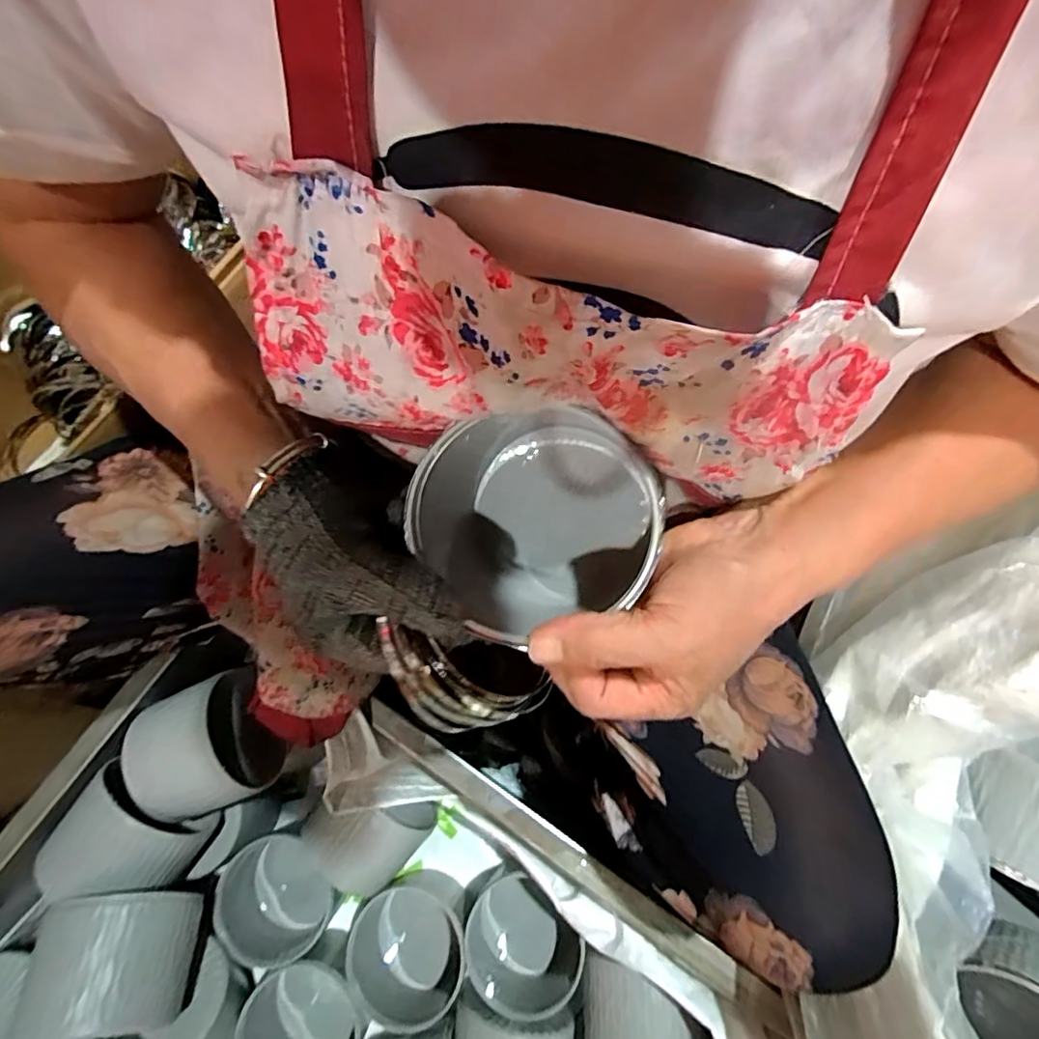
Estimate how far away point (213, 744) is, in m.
0.44
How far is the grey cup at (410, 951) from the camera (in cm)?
54.3
